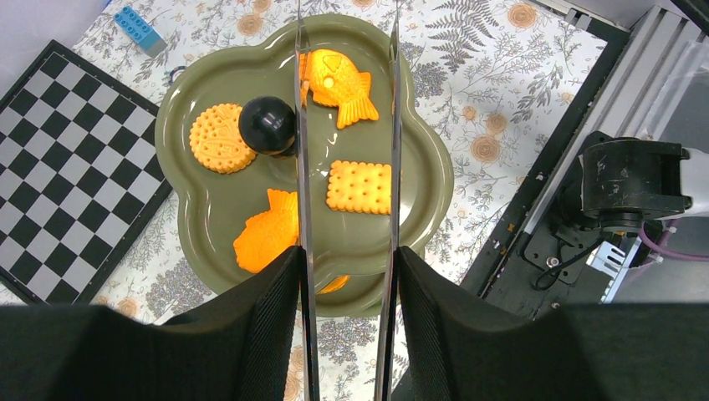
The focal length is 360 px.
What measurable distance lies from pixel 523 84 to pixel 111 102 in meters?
0.599

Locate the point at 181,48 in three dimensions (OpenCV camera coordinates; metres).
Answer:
(-0.274, -0.245, 0.560)

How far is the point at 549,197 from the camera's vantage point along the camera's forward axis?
1.527ft

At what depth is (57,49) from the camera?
0.554 metres

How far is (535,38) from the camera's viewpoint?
51.5cm

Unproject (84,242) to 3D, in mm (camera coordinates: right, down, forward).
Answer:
(-372, 52, 486)

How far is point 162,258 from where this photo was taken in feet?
1.623

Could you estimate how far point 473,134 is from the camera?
495 mm

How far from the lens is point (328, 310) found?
33.0 cm

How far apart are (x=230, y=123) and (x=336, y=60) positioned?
0.082 metres

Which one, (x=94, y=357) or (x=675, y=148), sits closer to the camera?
(x=94, y=357)

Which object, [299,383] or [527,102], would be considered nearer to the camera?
[299,383]

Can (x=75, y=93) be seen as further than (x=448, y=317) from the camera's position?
Yes

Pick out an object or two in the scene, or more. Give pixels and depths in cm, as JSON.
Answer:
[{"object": "round biscuit", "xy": [219, 138], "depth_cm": 24.0}, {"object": "black knob", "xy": [267, 125], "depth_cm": 17.2}, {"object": "square biscuit", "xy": [359, 185], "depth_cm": 23.4}]

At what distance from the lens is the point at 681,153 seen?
325 mm

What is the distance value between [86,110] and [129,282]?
265 millimetres

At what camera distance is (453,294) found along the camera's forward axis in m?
0.091

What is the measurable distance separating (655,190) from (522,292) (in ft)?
0.610
